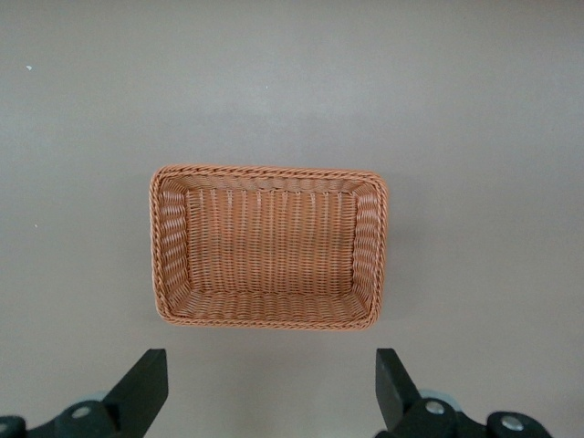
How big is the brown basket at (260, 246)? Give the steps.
Real size ≈ 33.8 cm
Opposite edges: (152, 243), (384, 251)
Size in pixels = √((384 − 152)² + (251 − 243)²) = 232 px
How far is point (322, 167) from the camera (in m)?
0.555
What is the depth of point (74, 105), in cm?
53.5
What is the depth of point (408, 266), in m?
0.581
